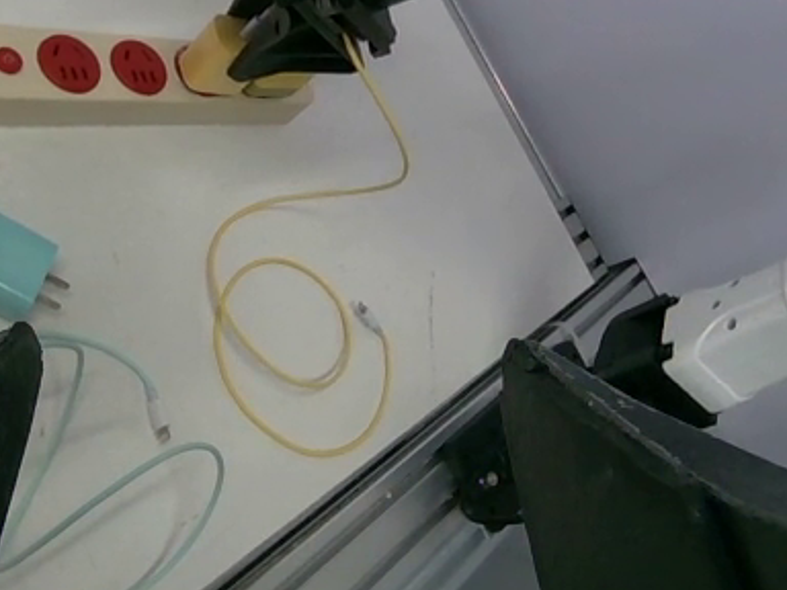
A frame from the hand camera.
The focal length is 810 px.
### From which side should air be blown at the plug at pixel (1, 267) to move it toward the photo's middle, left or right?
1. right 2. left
2

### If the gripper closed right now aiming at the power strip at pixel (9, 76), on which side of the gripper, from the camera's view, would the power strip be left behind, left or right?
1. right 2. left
2

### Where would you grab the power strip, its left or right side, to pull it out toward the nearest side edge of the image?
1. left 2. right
1

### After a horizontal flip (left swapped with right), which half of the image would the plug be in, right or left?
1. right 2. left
1

